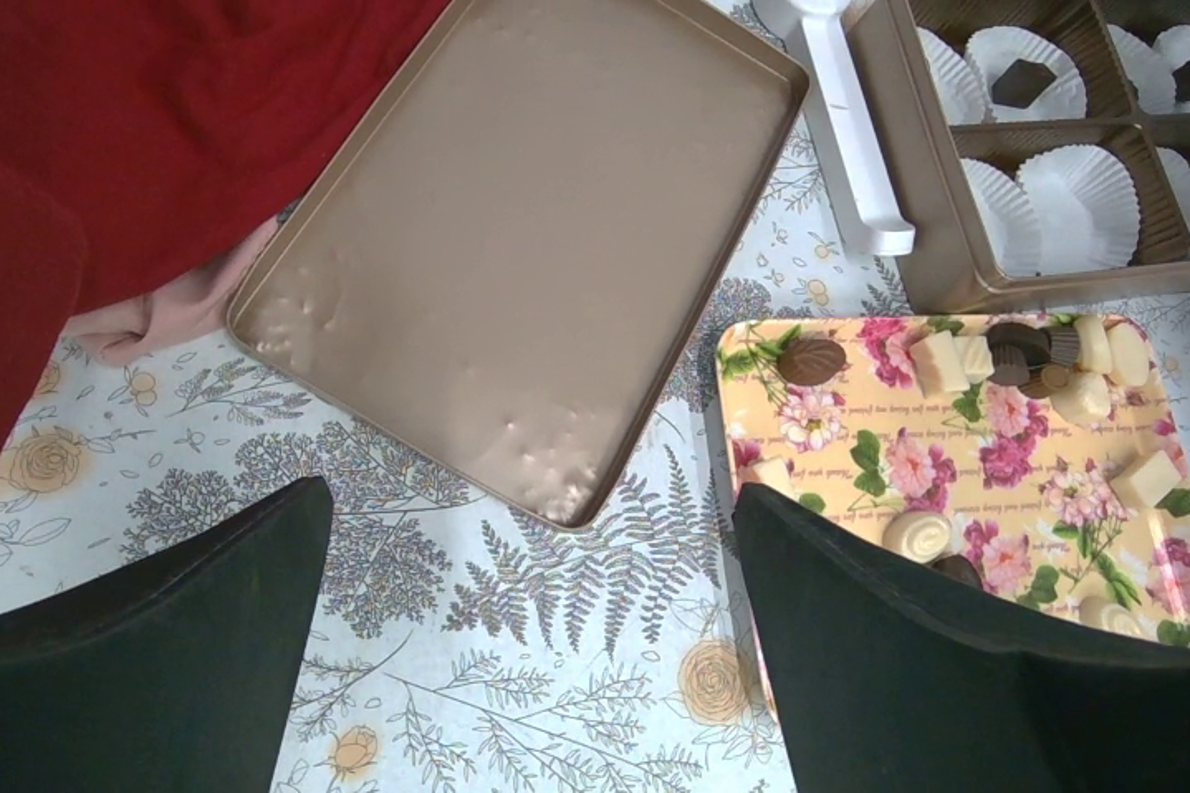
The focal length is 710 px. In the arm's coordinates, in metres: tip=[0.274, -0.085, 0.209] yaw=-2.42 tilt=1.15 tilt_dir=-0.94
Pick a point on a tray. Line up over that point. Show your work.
Tray: at (983, 497)
Spot straight below the gripper: (456, 552)
Gap right in the image ~ 0.296 m
Gap up in the image ~ 0.034 m
Image right, in the arm's axes = (cos(yaw), sin(yaw)) = (cos(-2.42), sin(-2.42)) = (-0.751, -0.661)
Image up, in the arm's axes = (-sin(yaw), cos(yaw)) = (0.661, -0.751)
Move = gap right * image right + gap up * image up = 0.296 * (-0.751, -0.661) + 0.034 * (0.661, -0.751) = (-0.200, -0.221) m
Goal = tip + move = (0.274, -0.085) + (-0.200, -0.221) = (0.074, -0.306) m
Distance to move = sqrt((-0.200)**2 + (-0.221)**2) = 0.298 m
Lined up before moving (within 0.02 m)? 0.298 >= 0.02, so no
